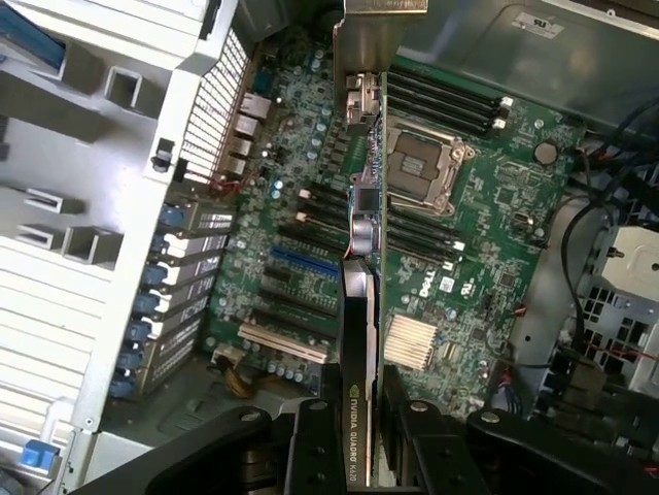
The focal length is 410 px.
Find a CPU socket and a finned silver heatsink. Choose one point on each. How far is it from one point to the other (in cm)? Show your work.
CPU socket: pixel (424, 162), depth ≈ 37.6 cm
Finned silver heatsink: pixel (410, 339), depth ≈ 38.4 cm
Gap in the image plane ≈ 16.6 cm
Depth gap = 38.4 - 37.6 = 0.8 cm
Distance = √(gap in the image plane² + depth gap²) = √(16.6² + 0.8²) = 16.6 cm
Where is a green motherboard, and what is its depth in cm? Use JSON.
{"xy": [275, 286], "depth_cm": 38.7}
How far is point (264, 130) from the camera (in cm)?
37.5
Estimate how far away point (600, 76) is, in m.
0.30
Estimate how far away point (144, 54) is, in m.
0.40
